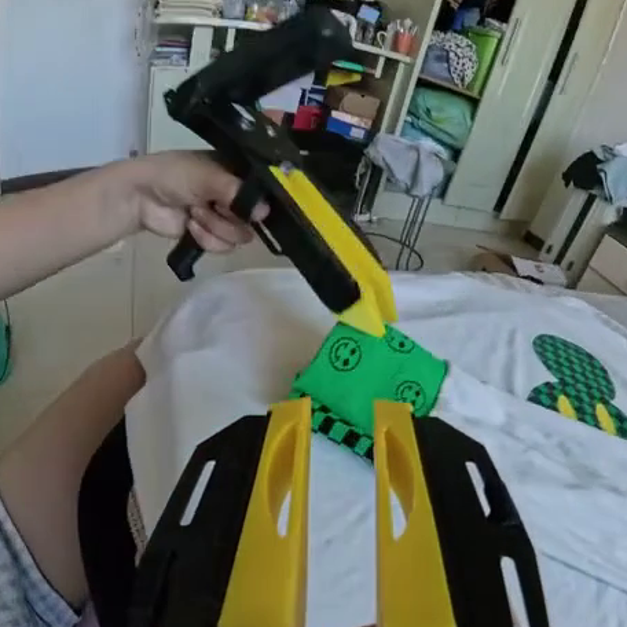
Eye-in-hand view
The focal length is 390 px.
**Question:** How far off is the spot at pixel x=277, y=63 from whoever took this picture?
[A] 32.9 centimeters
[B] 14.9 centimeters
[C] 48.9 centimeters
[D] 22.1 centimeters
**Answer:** D

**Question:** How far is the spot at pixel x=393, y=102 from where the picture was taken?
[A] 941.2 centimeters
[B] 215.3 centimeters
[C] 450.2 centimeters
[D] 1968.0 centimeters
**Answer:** B

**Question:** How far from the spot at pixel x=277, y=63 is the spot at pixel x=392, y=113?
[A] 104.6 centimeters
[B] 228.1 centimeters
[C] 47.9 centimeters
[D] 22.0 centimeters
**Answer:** B

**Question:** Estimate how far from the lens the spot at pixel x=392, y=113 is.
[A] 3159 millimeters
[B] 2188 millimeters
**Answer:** B

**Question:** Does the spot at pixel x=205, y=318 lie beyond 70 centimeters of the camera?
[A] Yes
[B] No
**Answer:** B

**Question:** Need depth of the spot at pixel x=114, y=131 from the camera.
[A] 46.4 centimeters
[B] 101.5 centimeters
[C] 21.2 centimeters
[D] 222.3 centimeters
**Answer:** D

